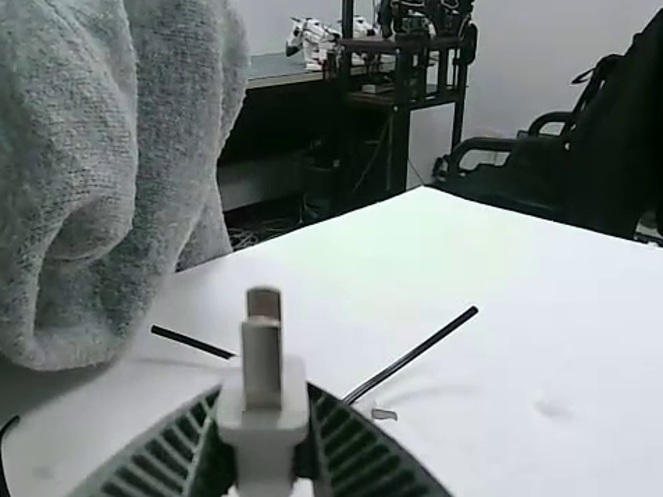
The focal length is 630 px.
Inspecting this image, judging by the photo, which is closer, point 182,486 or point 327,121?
point 182,486

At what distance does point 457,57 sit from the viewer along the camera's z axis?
7.953 ft

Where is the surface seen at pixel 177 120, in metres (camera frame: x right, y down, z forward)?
(-0.104, -0.087, 0.421)

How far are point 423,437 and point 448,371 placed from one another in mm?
61

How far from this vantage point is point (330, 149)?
234.8 cm

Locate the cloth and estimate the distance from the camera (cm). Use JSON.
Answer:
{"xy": [24, 153], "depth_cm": 31.4}

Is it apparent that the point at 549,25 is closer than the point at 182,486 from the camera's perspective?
No

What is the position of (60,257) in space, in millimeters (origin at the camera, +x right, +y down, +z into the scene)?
(-156, 5, 351)

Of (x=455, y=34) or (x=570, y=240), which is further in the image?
(x=455, y=34)

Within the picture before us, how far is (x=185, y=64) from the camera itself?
1.367 feet

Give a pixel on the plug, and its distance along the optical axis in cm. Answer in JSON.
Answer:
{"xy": [262, 340], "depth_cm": 11.0}

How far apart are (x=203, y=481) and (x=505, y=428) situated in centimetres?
27.6

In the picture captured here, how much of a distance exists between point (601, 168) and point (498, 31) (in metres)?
1.327

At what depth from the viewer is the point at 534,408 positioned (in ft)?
1.173

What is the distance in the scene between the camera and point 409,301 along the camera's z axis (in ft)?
1.487

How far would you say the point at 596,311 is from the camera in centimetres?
45.3

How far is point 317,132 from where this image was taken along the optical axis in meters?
2.359

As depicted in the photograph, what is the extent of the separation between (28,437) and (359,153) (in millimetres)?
2052

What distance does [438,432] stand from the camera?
1.112ft
